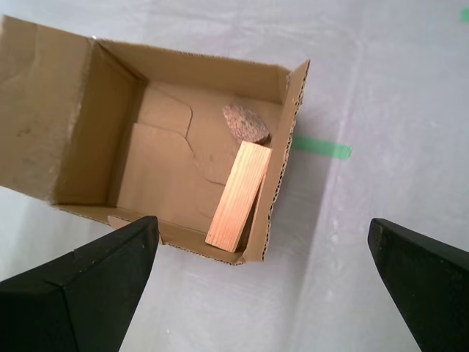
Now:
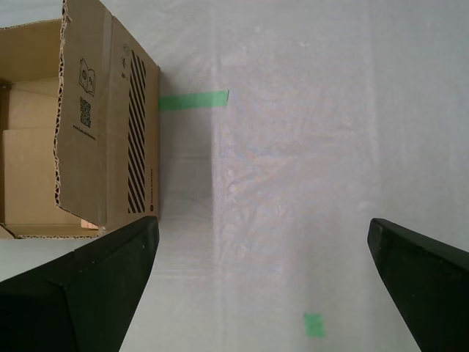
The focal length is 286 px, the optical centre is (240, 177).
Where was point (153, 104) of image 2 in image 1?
hidden
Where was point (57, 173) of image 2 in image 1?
[268, 234]
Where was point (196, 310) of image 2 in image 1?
[272, 333]
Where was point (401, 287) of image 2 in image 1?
on the gripper
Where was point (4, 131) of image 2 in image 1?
[134, 124]
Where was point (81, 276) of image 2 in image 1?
on the gripper
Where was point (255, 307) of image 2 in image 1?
[326, 346]
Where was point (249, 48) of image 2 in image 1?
[381, 113]
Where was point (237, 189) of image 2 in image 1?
[337, 239]
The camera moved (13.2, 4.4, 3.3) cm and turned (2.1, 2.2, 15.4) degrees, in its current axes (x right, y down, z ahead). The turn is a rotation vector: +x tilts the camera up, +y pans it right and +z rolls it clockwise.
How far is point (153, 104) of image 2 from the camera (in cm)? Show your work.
Match in image 1: hidden, so can't triangulate
Estimated depth ≈ 33.7 cm
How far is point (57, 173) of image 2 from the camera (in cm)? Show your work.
Match in image 1: (268, 234)
Lens distortion: small
Without the rotation = (268, 234) rotated by (-2.1, -2.2, -15.4) degrees = (273, 237)
Shift in x = 273 - 57 = 216 px
Pixels from centre = 273 - 240 = 33 px
Depth = (focal length × move right - pixels from centre × move ahead) / shift = (286 × 13.2 - 33 × 3.3) / 216 = (3775.2 - 108.9) / 216 = 3666.3 / 216 = 17.0 cm
